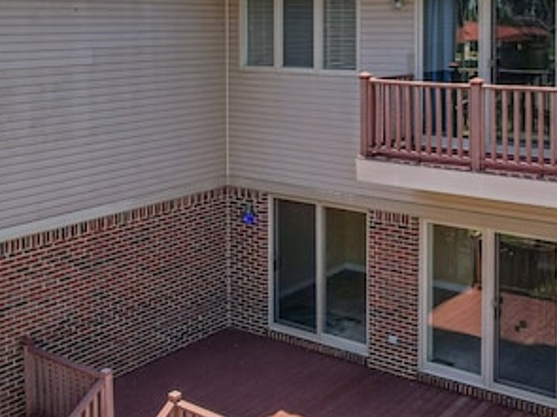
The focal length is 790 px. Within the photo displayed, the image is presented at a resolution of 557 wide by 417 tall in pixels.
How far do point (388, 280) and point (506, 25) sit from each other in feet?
11.3

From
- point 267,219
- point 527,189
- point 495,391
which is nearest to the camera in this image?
point 527,189

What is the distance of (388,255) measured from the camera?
9872 mm

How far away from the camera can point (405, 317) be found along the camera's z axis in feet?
32.4

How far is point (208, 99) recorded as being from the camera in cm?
1079

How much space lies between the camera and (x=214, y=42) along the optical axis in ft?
35.2

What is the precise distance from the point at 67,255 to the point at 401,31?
467 cm

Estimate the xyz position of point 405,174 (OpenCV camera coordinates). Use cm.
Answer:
(137, -37, 848)

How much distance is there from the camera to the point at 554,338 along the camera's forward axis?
881 centimetres

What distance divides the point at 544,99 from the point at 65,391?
5927mm

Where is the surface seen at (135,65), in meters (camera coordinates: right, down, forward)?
(-1.75, -1.76, 9.73)

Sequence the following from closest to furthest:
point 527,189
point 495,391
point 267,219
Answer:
point 527,189 → point 495,391 → point 267,219

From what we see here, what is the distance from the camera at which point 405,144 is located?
8568mm

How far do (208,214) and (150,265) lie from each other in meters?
1.18

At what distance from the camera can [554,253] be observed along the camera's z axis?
8613 millimetres

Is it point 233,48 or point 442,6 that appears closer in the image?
point 442,6

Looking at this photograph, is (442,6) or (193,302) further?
(193,302)

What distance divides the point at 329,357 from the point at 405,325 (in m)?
1.27

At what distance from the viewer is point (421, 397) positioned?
31.0 ft

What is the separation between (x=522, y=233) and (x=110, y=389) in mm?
4603

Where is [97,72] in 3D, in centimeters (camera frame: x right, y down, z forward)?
(-210, -159, 931)

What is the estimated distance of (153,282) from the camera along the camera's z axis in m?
10.5

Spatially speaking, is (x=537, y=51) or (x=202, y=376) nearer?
(x=537, y=51)
